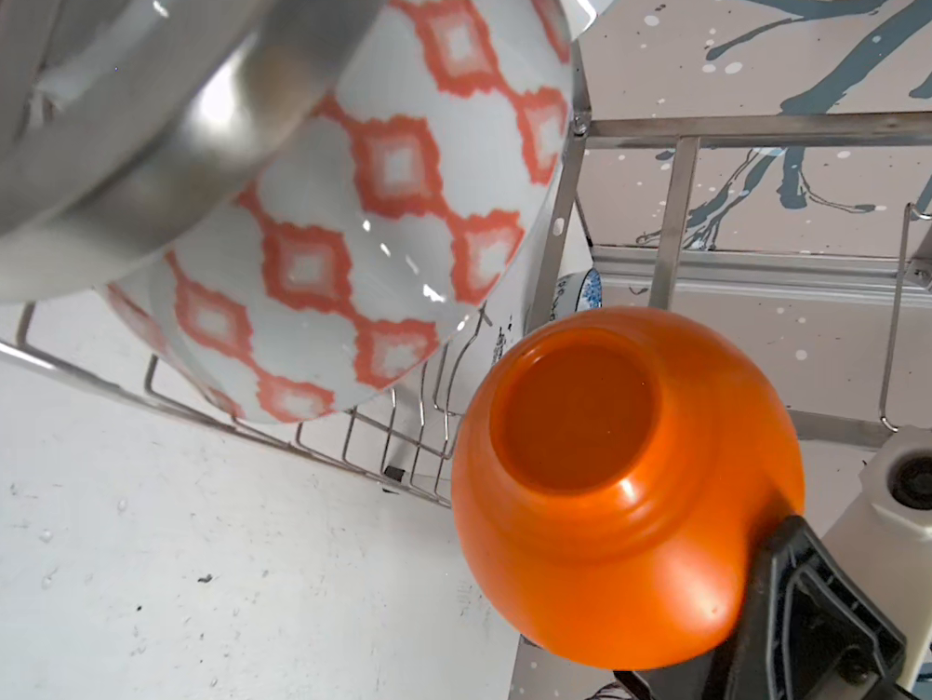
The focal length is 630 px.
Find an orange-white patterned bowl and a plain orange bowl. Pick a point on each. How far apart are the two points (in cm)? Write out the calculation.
Orange-white patterned bowl: at (324, 279), depth ~ 10.2 cm
Plain orange bowl: at (628, 469), depth ~ 15.8 cm
Difference across the image ~ 7.2 cm
Depth difference = 15.8 - 10.2 = 5.6 cm
Total distance = sqrt(difference across the image**2 + depth difference**2) = sqrt(7.2**2 + 5.6**2) = 9.1 cm
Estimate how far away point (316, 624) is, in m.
0.35
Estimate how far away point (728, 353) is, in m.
0.18
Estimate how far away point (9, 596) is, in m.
0.19
